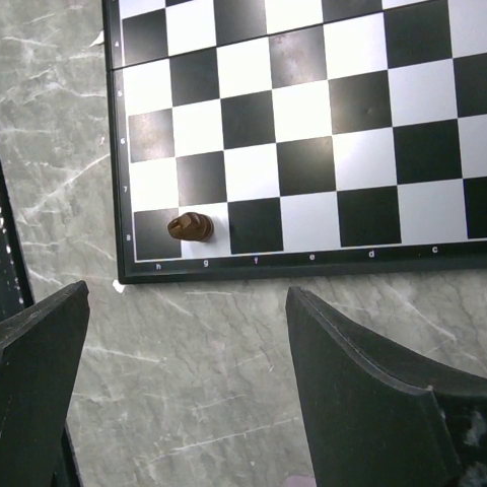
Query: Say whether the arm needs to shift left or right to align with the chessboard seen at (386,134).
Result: Right
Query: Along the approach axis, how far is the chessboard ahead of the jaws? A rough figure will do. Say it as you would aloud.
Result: One hundred sixteen millimetres
